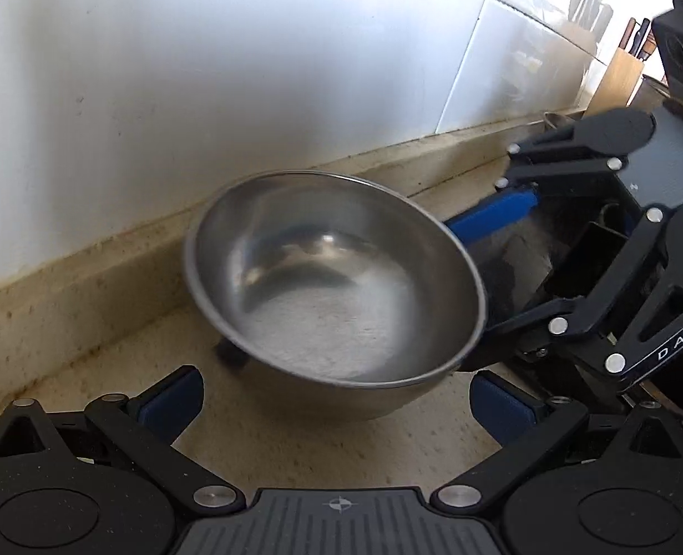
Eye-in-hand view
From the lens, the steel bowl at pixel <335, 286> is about 18.6 cm away.
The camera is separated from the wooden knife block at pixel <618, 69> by 62.8 cm.
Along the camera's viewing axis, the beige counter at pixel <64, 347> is 13.3 cm out.
